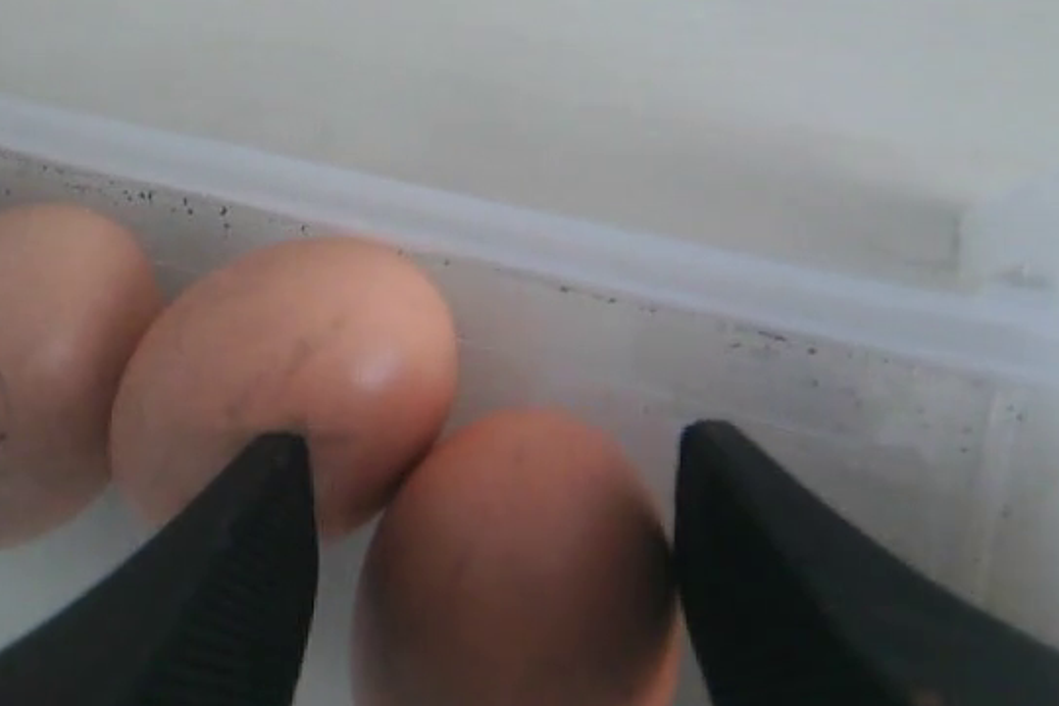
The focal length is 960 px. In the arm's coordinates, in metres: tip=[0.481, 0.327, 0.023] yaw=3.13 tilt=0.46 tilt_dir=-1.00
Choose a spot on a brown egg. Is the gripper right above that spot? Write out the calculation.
Brown egg: pixel (516, 606)
Going straight down, the gripper lands at: (494, 500)
Gap right in the picture ≈ 0.006 m
Gap up in the picture ≈ -0.008 m
Picture right, in the arm's axes = (cos(yaw), sin(yaw)) = (cos(3.13), sin(3.13)) = (-1.000, 0.012)
Picture up, in the arm's axes = (-sin(yaw), cos(yaw)) = (-0.012, -1.000)
Move = gap right × picture right + gap up × picture up = 0.006 × (-1.000, 0.012) + (-0.008) × (-0.012, -1.000) = (-0.006, 0.008) m
Goal = tip + move = (0.481, 0.327) + (-0.006, 0.008) = (0.475, 0.335) m
Distance to move = √((-0.006)² + 0.008²) = 0.010 m
Lined up (within 0.02 m)? 0.010 < 0.02, so yes
